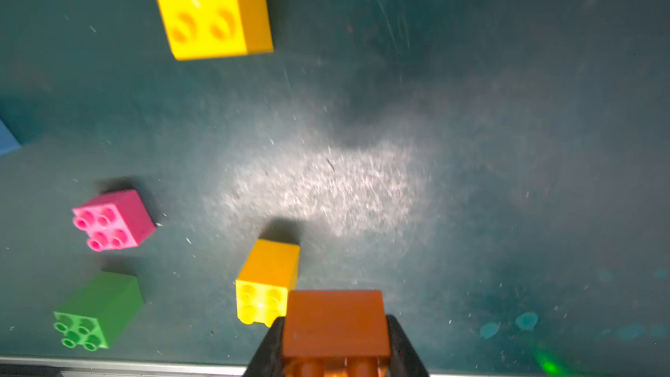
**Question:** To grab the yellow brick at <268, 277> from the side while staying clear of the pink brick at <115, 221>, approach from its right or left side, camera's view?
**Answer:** right

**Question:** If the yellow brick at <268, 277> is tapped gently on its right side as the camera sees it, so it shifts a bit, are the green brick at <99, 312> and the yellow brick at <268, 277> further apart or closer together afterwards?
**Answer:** closer together

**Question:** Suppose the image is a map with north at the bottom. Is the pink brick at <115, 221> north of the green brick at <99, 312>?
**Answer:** no

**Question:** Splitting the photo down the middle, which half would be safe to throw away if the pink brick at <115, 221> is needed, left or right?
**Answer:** right

